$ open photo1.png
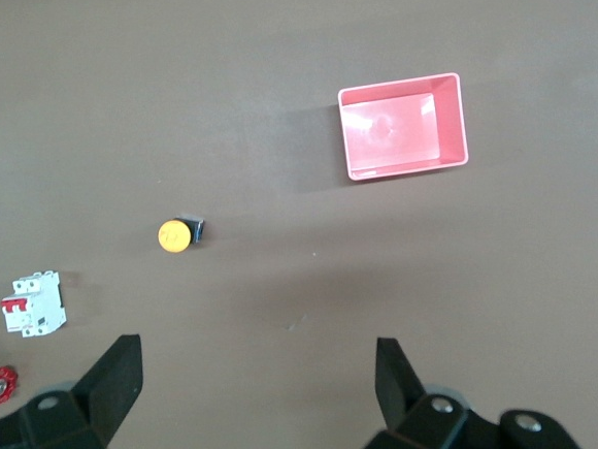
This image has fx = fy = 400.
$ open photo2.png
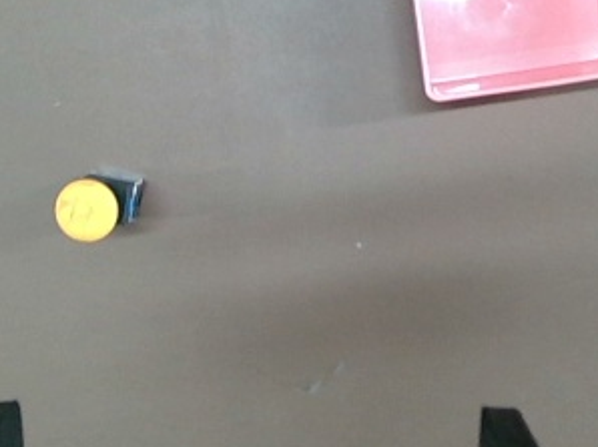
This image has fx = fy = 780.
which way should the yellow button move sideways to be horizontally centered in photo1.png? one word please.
right
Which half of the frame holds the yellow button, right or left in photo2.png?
left
